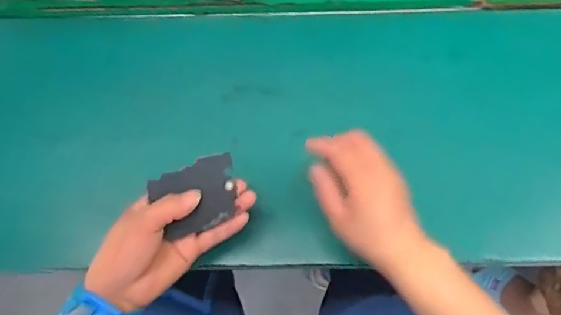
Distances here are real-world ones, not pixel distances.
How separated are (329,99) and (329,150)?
6.80 inches

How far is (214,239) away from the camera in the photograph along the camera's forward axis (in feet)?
1.36

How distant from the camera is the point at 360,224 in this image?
1.259 feet

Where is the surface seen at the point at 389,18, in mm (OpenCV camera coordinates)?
(125, -160, 530)

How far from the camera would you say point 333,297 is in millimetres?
693

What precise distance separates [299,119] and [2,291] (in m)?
0.94

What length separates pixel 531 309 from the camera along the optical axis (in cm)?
104.9

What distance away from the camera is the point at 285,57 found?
1.772 ft

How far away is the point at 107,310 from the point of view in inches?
14.08

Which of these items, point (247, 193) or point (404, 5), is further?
point (404, 5)

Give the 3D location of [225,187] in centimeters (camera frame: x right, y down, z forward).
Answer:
(-4.9, 2.6, 40.7)

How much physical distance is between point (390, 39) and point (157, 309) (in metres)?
0.43

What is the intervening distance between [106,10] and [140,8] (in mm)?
39

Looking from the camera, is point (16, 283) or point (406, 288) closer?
point (406, 288)

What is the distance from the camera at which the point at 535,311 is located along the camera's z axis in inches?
40.99

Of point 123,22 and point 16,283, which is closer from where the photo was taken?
point 123,22

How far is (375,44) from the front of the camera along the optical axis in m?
0.54

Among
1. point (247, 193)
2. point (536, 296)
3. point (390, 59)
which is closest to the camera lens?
point (247, 193)

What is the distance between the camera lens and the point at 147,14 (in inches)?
21.65

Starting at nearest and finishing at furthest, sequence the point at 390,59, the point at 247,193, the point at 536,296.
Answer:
1. the point at 247,193
2. the point at 390,59
3. the point at 536,296

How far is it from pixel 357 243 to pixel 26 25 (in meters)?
0.45

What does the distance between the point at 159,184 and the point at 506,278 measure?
3.216ft

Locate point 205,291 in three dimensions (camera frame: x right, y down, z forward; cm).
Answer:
(-10.4, 18.5, 63.8)
